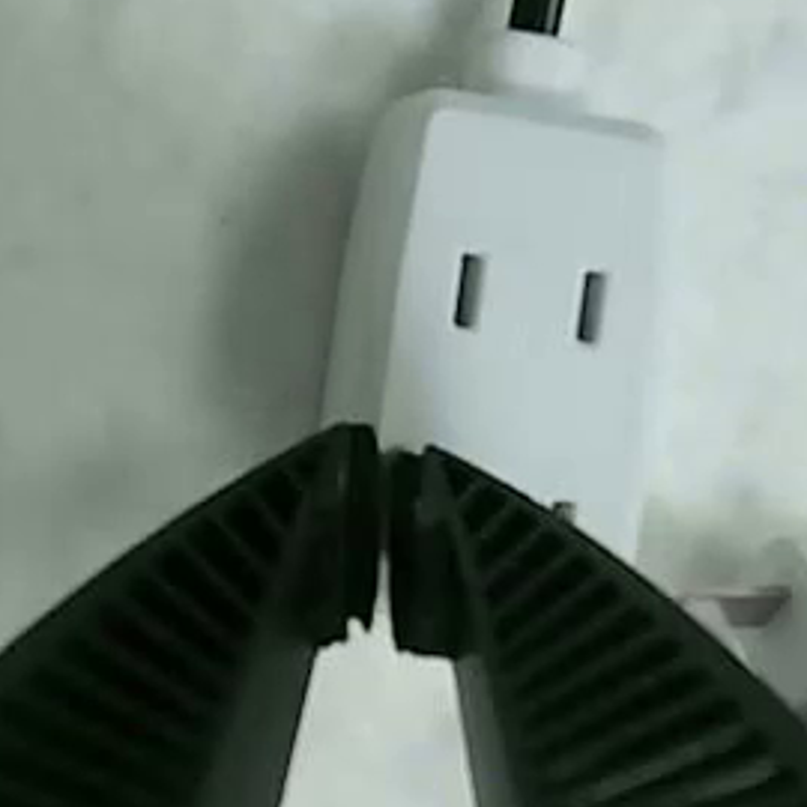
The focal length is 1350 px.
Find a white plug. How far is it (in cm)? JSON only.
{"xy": [497, 327], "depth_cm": 15.0}
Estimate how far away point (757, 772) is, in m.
0.092
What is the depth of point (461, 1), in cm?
15.7
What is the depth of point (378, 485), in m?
0.135
